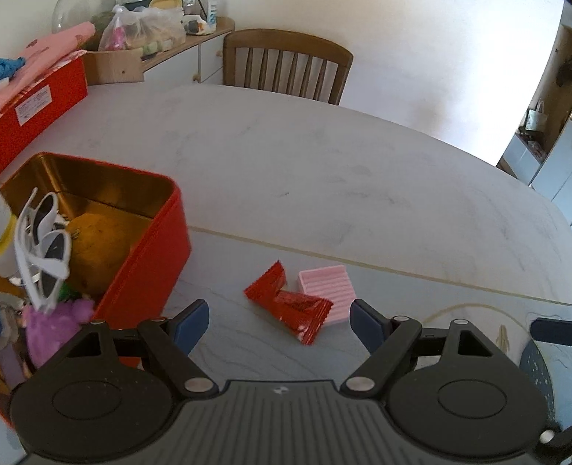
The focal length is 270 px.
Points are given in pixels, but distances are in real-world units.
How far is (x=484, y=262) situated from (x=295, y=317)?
22.8 cm

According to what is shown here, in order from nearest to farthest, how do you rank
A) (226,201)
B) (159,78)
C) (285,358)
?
(285,358)
(226,201)
(159,78)

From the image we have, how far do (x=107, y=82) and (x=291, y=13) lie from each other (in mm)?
692

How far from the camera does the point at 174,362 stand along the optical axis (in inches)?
2.64

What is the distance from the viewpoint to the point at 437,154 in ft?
1.233

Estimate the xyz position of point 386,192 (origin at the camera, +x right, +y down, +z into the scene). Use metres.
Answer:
(0.111, -0.044, 0.288)

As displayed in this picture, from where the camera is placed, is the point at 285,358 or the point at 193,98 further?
the point at 193,98

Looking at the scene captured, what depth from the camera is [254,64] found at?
869mm

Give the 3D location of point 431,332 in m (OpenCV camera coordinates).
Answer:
(0.054, 0.037, 0.087)

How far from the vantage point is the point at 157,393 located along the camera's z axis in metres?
0.051

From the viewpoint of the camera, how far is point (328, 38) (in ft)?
2.662

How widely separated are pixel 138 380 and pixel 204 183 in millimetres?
225

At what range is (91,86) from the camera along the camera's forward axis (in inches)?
16.41

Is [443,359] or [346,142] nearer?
[443,359]

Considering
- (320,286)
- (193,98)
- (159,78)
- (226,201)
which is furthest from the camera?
(159,78)

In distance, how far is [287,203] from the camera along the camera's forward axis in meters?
0.255

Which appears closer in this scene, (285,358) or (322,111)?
(285,358)

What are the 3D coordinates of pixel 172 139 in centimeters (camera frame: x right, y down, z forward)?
(-13.8, -11.5, 30.2)

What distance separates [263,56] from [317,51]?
196 mm

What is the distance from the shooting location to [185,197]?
0.798ft

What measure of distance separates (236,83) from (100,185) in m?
0.898

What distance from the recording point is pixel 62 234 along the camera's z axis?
12.3cm

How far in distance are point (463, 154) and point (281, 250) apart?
1.303 feet
